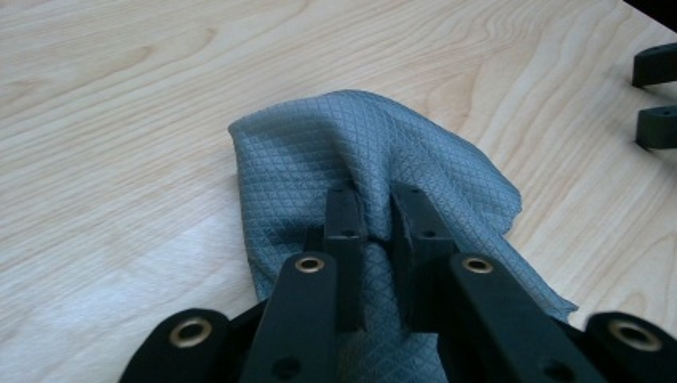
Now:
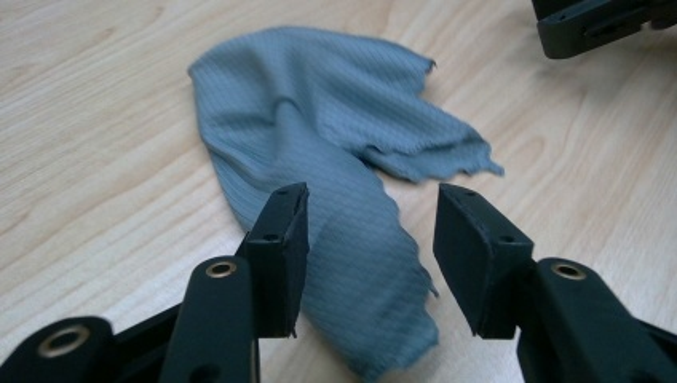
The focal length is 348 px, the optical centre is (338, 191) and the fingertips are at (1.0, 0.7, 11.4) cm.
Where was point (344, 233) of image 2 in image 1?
out of view
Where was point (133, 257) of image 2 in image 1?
out of view
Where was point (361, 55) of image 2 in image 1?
[453, 164]
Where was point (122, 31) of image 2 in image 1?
[162, 53]
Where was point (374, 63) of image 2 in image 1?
[466, 180]
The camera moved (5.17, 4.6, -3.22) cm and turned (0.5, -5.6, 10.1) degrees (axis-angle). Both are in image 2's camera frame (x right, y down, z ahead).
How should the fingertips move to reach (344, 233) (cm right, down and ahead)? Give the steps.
Same point in image 1: out of view, so can't triangulate
Depth by eye ~ 10.2 cm
Right of the camera = (x - centre x) * depth / focal length = (344 - 338) * 10.2 / 348 = 0.2 cm
Down from the camera = (y - centre y) * depth / focal length = (233 - 191) * 10.2 / 348 = 1.2 cm
Offset = (right, down, depth) - fingertips = (0.2, 1.2, 10.2) - (1.0, 0.7, 11.4) = (-0.8, 0.5, -1.2) cm
Between the fingers? yes
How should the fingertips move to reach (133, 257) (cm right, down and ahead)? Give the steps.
Same point in image 1: out of view, so can't triangulate
Depth by eye ~ 13.0 cm
Right of the camera = (x - centre x) * depth / focal length = (133 - 338) * 13.0 / 348 = -7.7 cm
Down from the camera = (y - centre y) * depth / focal length = (257 - 191) * 13.0 / 348 = 2.5 cm
Offset = (right, down, depth) - fingertips = (-7.7, 2.5, 13.0) - (1.0, 0.7, 11.4) = (-8.7, 1.8, 1.6) cm
Between the fingers? no
